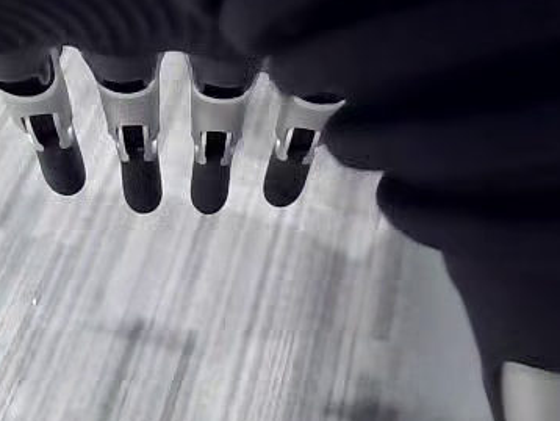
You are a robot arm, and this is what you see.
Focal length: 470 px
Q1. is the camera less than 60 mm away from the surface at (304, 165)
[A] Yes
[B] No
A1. B

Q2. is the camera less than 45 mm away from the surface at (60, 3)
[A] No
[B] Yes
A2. A

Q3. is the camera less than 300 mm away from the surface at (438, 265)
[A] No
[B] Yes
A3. A

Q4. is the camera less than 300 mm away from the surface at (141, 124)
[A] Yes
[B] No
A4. A

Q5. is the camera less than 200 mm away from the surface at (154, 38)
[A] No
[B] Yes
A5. B

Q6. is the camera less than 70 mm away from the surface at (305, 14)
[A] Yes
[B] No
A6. A

